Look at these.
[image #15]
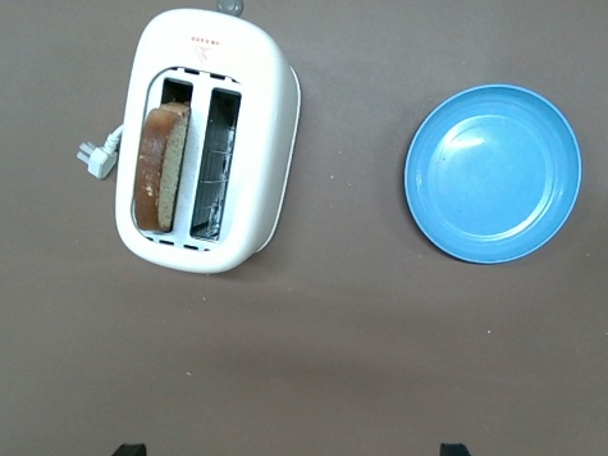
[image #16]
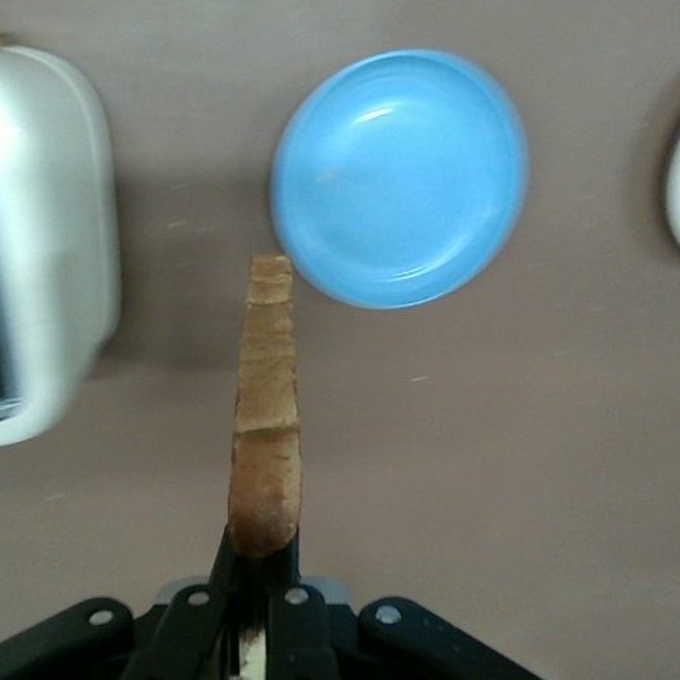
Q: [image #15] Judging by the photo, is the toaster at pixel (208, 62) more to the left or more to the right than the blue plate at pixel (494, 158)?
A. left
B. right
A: A
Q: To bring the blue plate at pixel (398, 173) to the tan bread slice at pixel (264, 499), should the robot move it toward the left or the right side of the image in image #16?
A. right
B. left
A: B
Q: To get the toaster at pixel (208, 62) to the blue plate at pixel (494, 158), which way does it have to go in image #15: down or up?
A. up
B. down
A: B
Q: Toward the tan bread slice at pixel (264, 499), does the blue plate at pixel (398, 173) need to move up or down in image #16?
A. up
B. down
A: B
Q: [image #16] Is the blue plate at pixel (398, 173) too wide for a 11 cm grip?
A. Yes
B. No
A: A
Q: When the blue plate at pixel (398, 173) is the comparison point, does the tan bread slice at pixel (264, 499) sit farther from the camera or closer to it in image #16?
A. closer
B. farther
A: A
